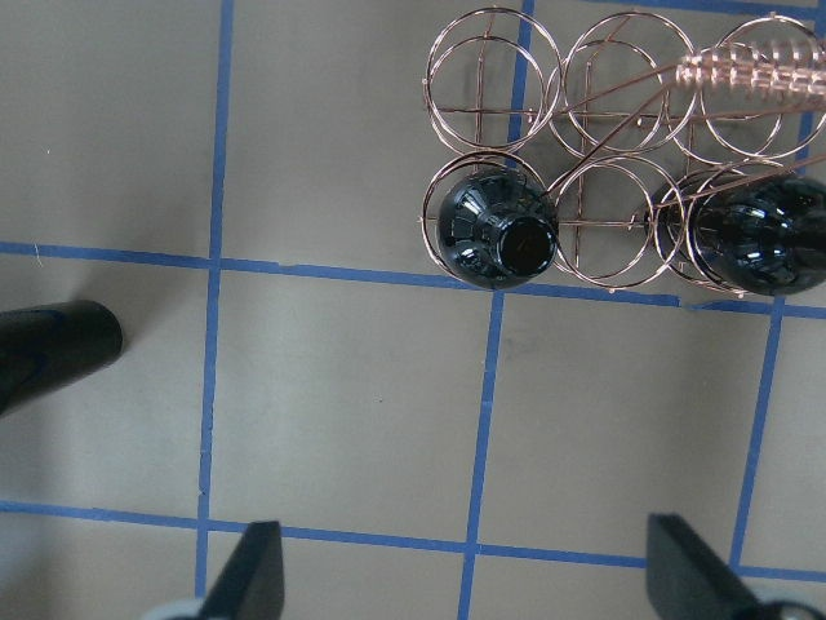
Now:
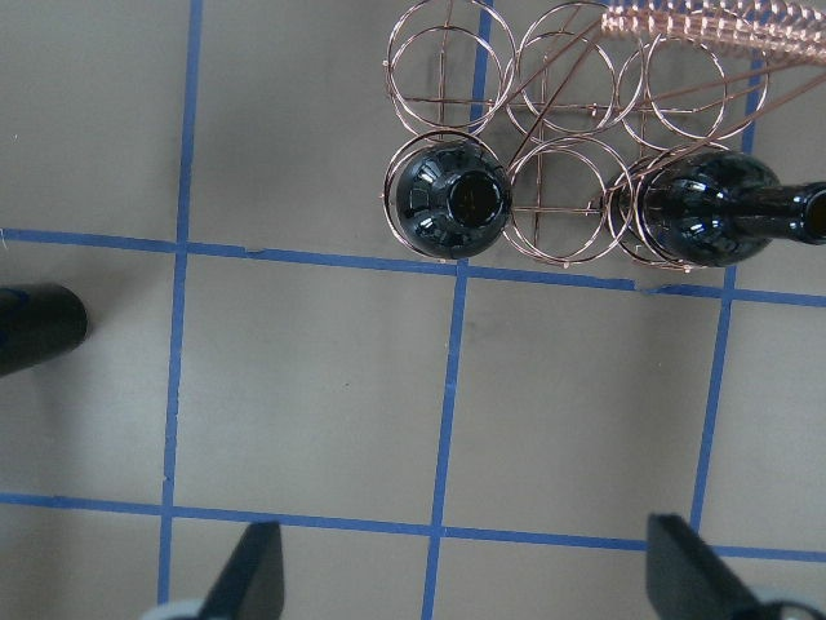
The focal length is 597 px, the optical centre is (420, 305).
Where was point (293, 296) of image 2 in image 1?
[327, 312]
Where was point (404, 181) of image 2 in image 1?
[446, 207]
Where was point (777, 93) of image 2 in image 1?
out of view
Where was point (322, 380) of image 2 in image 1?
[355, 397]
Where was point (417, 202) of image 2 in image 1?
[460, 232]
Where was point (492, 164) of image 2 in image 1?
[537, 191]
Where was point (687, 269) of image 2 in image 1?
[739, 294]
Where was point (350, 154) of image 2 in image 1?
[384, 167]
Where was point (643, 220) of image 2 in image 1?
[694, 242]
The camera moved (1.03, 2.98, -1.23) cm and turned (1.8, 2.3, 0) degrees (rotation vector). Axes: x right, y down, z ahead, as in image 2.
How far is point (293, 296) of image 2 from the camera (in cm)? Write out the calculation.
Match in image 1: (327, 312)
Lens distortion: small
Corrected for the turn = (327, 312) rotated by (-1.8, -2.3, 0) degrees = (302, 331)
Shift in y = 331 - 296 = 35 px
Pixels from centre = 331 - 305 = 26 px
Depth = (focal length * move down - pixels from centre * move ahead) / shift = (597 * 2.98 - 26 * (-1.23)) / 35 = (1779.06 - (-31.98)) / 35 = 1811.04 / 35 = 51.7 cm
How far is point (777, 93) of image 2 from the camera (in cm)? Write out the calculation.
Match in image 1: out of view, so can't triangulate
Depth by eye ~ 51.3 cm
